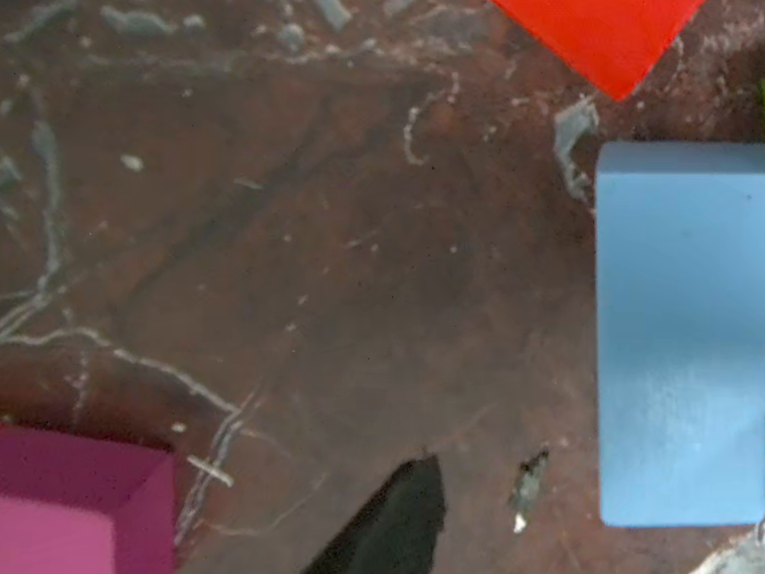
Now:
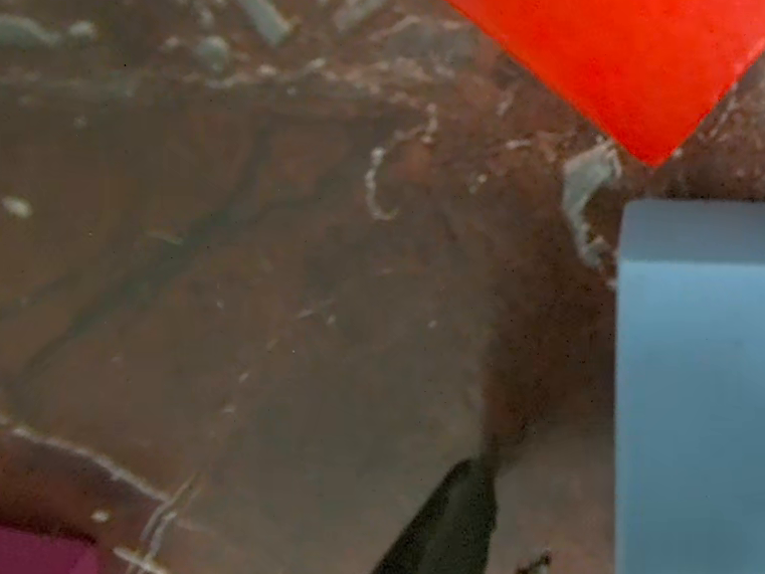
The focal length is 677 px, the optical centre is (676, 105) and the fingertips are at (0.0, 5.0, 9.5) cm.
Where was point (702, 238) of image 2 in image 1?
[657, 158]
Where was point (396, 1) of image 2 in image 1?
out of view
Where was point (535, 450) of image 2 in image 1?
[534, 356]
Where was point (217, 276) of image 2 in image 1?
[286, 215]
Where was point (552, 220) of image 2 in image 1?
[546, 162]
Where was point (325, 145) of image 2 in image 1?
[373, 106]
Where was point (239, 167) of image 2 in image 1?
[307, 125]
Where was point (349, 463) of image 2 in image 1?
[383, 372]
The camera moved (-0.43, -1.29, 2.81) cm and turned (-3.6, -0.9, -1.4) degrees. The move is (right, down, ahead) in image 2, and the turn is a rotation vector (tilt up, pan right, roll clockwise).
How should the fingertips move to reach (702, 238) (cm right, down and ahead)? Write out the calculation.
Match in image 1: (657, 158)
Lens distortion: small
Corrected for the turn = (657, 158) rotated by (3.6, 0.9, 1.4) degrees = (667, 115)
Shift in y = 115 - 238 = -123 px
Pixels from centre = 115 - 105 = 10 px
Depth = (focal length × move down - pixels from centre × move ahead) / shift = (677 × (-1.29) - 10 × 2.81) / (-123) = (-873.33 - 28.1) / (-123) = -901.43 / (-123) = 7.3 cm
Right of the camera = (x - centre x) × depth / focal length = (702 - 676) × 7.3 / 677 = 0.3 cm
Down from the camera = (y - centre y) × depth / focal length = (238 - 105) × 7.3 / 677 = 1.4 cm
Offset = (right, down, depth) - fingertips = (0.3, 1.4, 7.3) - (0.0, 5.0, 9.5) = (0.3, -3.6, -2.2) cm
Between the fingers? no
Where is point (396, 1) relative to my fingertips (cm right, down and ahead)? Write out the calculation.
Match in image 1: out of view, so can't triangulate
Depth ≈ 8.0 cm
Right of the camera = (x - centre x) × depth / focal length = (396 - 676) × 8.0 / 677 = -3.3 cm
Down from the camera = (y - centre y) × depth / focal length = (1 - 105) × 8.0 / 677 = -1.2 cm
Offset = (right, down, depth) - fingertips = (-3.3, -1.2, 8.0) - (0.0, 5.0, 9.5) = (-3.3, -6.2, -1.5) cm
Between the fingers? no
